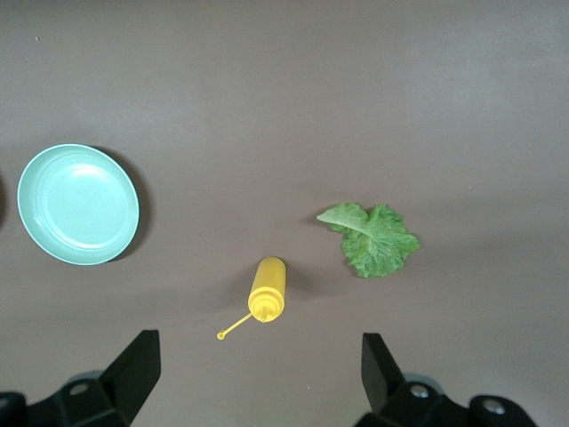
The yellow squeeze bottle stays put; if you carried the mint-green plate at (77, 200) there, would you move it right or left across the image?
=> right
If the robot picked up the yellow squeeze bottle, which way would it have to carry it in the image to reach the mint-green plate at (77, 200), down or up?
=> up
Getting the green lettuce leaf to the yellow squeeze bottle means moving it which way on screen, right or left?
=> left
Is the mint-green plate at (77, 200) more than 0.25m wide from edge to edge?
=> no
